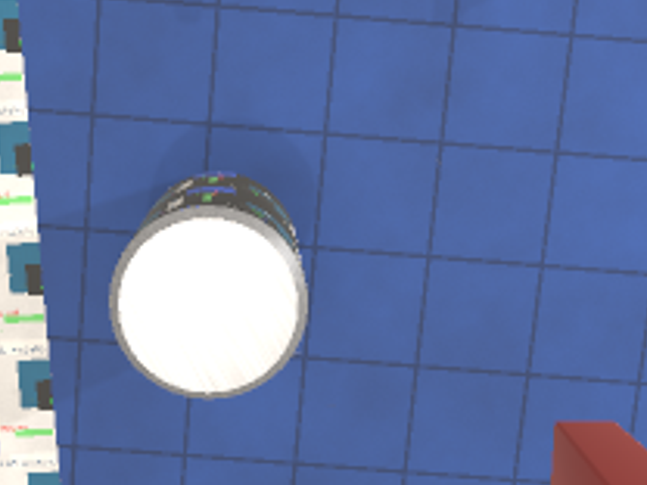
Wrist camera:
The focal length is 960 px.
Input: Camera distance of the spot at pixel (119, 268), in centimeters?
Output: I'd say 34.9 centimeters.
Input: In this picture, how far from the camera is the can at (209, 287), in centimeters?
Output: Approximately 35.1 centimeters.
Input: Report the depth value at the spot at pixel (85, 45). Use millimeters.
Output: I'd estimate 437 millimeters.
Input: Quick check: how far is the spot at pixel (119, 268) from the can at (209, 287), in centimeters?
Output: Straight line: 3.4 centimeters.
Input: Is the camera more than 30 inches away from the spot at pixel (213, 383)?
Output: No.
